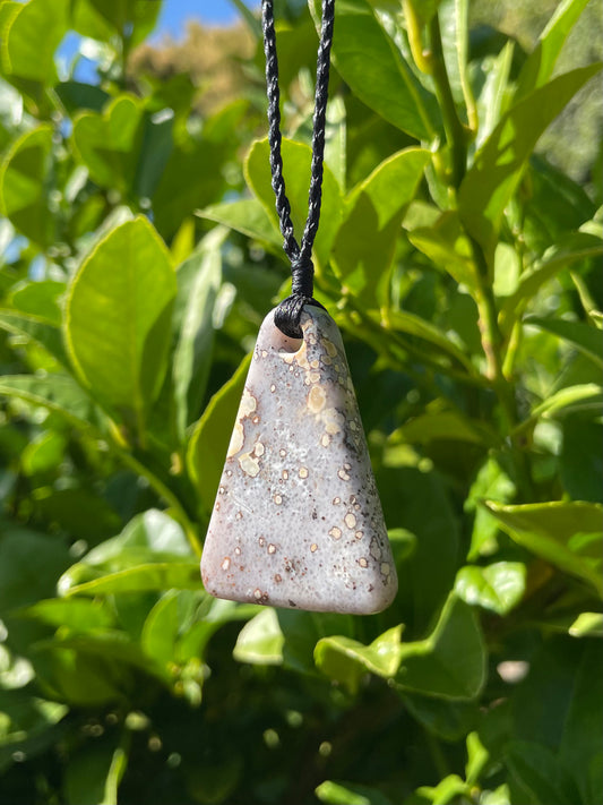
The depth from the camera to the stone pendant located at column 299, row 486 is eighteen centimetres.
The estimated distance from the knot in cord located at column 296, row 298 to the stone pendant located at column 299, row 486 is three centimetres.
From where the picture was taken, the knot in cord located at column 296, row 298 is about eighteen centimetres away.
